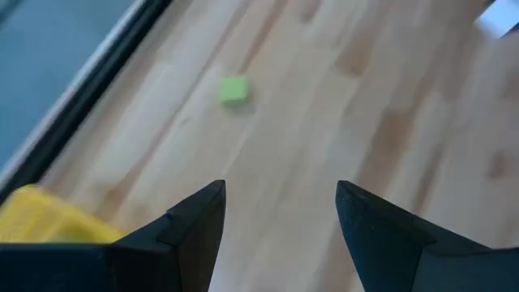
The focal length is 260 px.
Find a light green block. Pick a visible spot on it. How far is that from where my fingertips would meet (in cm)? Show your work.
Where the fingertips would meet: pixel (285, 194), depth ≈ 11.0 cm
Light green block: pixel (235, 90), depth ≈ 32.0 cm
Forward = object depth - fingertip depth = 32.0 - 11.0 = 21.0 cm
Right of the fingertips ≈ -4.1 cm
Down from the fingertips ≈ -9.0 cm
Distance = sqrt(forward^2 + right^2 + down^2) = sqrt(21.0^2 + (-4.1)^2 + (-9.0)^2) = 23.2 cm
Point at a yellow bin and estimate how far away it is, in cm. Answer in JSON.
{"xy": [40, 218], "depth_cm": 27.0}
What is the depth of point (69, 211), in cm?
23.9
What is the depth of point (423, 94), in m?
0.342
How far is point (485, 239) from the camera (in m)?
0.299
